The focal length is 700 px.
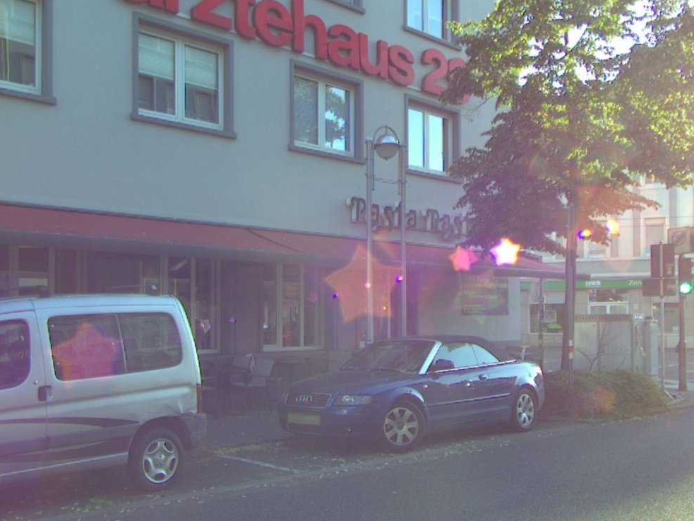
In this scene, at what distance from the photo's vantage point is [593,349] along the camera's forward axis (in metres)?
14.9

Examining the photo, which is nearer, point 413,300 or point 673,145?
point 673,145

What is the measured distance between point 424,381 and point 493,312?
32.2 ft

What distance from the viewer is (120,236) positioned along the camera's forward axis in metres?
8.75

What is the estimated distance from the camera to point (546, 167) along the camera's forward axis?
13.9 m

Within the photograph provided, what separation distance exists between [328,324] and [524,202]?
4398 millimetres

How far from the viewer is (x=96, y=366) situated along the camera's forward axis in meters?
6.19

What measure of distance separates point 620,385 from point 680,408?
1011 mm

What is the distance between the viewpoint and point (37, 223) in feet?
27.4

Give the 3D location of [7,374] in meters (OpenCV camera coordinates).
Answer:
(-2.69, 0.86, 5.18)

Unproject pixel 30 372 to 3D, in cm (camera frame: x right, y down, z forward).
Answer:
(-255, 86, 530)

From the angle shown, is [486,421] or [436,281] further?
[436,281]

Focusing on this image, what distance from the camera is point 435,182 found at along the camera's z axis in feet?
54.9

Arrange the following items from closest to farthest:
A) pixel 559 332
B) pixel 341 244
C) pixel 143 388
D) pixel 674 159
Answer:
pixel 143 388 → pixel 674 159 → pixel 341 244 → pixel 559 332

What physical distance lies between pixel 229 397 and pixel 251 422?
2424 mm

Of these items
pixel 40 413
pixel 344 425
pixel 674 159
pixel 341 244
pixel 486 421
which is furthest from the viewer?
pixel 341 244

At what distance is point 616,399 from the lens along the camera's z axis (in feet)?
40.2

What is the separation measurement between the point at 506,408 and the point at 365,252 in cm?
323

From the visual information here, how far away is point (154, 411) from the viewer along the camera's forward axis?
6.16 metres

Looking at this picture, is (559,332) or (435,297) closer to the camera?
(559,332)

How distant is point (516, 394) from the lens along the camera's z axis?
10217mm

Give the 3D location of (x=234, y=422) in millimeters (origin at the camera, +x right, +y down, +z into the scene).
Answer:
(-1651, 2265, 9908)

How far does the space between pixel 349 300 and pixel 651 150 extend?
5.94 m
